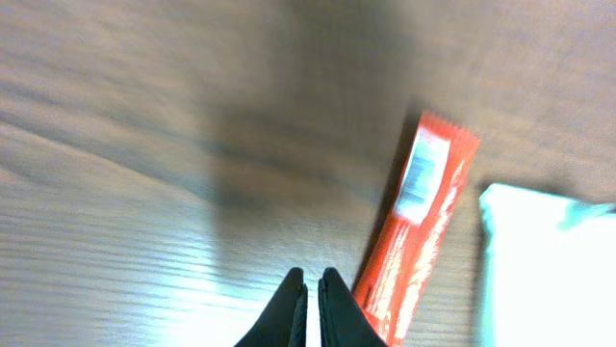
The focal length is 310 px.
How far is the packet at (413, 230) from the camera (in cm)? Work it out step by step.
Physical span ≈ 2.7 cm
Edges: (386, 220), (441, 241)
Apparent span = √((441 − 386)² + (241 − 220)²) = 59 px
Depth = focal length × physical span ÷ apparent span = 310 × 2.7 ÷ 59 = 14.2 cm
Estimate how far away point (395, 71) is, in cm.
13.5
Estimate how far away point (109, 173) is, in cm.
12.5
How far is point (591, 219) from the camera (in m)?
0.147
